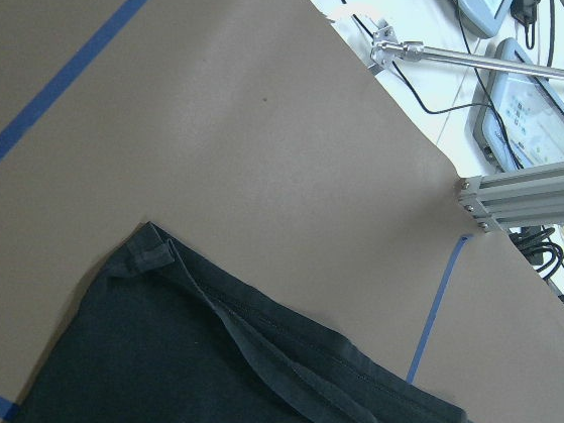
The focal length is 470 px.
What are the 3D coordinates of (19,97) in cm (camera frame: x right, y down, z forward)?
(-16.2, -7.1, 28.9)

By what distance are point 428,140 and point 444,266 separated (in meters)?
0.138

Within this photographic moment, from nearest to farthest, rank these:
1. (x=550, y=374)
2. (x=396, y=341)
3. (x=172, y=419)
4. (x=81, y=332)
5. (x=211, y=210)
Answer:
(x=81, y=332)
(x=172, y=419)
(x=211, y=210)
(x=396, y=341)
(x=550, y=374)

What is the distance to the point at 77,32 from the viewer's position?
1.033ft

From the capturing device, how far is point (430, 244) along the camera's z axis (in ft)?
1.651

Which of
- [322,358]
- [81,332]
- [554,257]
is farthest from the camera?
[554,257]

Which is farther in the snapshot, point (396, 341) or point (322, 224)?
point (396, 341)

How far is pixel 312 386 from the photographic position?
1.269 feet

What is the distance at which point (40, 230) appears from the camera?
286 millimetres

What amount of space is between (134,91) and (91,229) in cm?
10.3

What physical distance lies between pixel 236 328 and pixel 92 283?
0.355 feet

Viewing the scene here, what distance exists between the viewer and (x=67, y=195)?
298 mm

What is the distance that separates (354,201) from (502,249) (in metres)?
0.253

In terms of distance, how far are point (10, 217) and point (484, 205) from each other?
1.504 feet

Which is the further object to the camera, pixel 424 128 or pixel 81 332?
pixel 424 128

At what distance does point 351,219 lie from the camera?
0.440 m

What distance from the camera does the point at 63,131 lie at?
302mm

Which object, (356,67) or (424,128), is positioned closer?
(356,67)

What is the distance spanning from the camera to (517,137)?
0.784m

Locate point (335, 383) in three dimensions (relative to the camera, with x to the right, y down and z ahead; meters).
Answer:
(0.046, 0.148, 0.402)

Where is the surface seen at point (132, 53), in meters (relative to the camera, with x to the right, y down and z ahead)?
(-0.106, -0.113, 0.336)

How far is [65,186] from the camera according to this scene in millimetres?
298

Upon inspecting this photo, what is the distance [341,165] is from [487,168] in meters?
0.435
